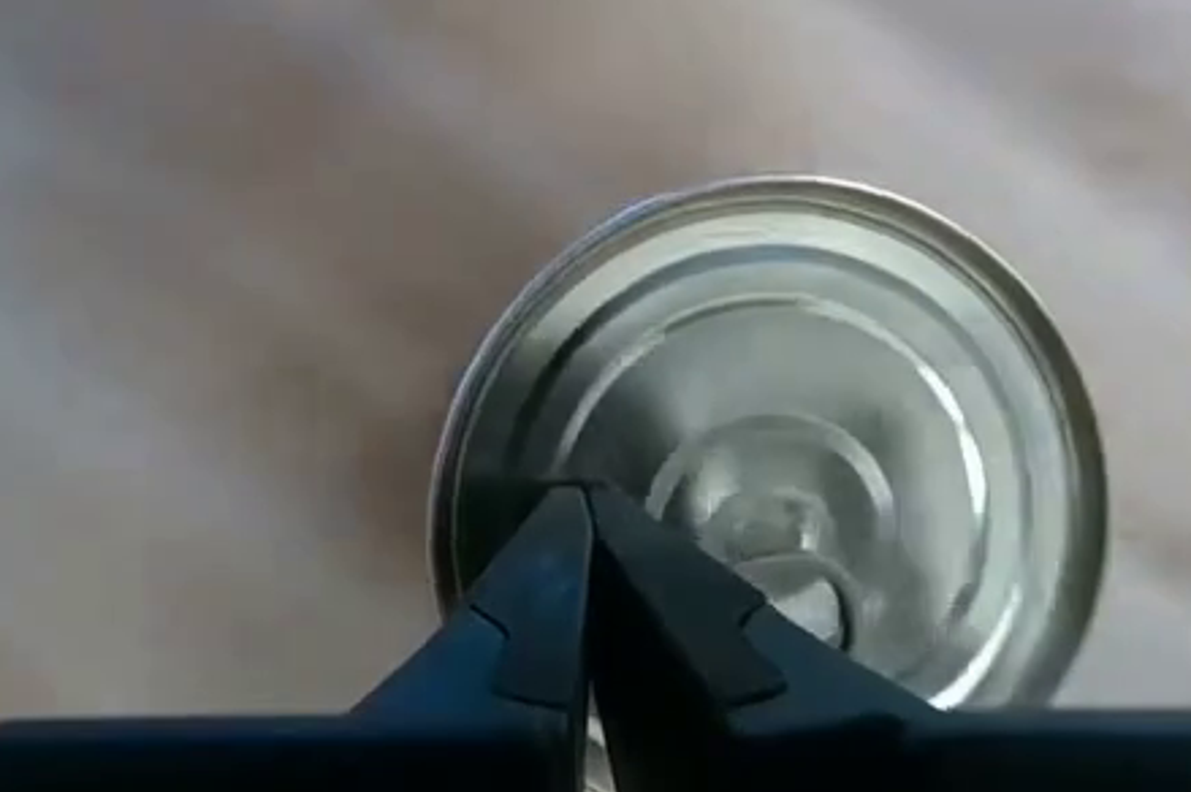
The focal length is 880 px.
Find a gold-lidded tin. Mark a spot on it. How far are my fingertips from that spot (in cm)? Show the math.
Where the fingertips would meet: at (596, 528), depth: about 10.9 cm
Gold-lidded tin: at (777, 359), depth: about 12.9 cm
Forward = object depth - fingertip depth = 12.9 - 10.9 = 2.0 cm
Right of the fingertips: about 2.8 cm
Down from the fingertips: about -2.1 cm
Distance = sqrt(forward^2 + right^2 + down^2) = sqrt(2.0^2 + 2.8^2 + (-2.1)^2) = 4.0 cm
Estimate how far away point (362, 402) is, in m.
0.134
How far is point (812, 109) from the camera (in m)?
0.136
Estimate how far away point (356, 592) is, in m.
0.137
